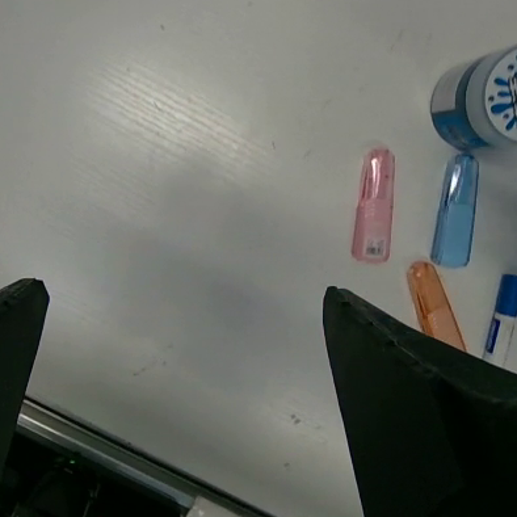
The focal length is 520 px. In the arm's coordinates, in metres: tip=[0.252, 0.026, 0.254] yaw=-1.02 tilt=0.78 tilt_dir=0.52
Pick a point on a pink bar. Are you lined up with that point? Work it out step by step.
Pink bar: at (373, 232)
Spot straight below the gripper: (185, 226)
Gap right in the image ≈ 0.139 m
Gap up in the image ≈ -0.003 m
Image right, in the arm's axes = (cos(yaw), sin(yaw)) = (cos(-1.02), sin(-1.02)) = (0.523, -0.852)
Image up, in the arm's axes = (-sin(yaw), cos(yaw)) = (0.852, 0.523)
Move = gap right × image right + gap up × image up = 0.139 × (0.523, -0.852) + (-0.003) × (0.852, 0.523) = (0.070, -0.120) m
New position = tip + move = (0.252, 0.026) + (0.070, -0.120) = (0.322, -0.094) m
Distance to move = √(0.070² + (-0.120)²) = 0.139 m
Lined up (within 0.02 m)? 0.139 ≥ 0.02, so no
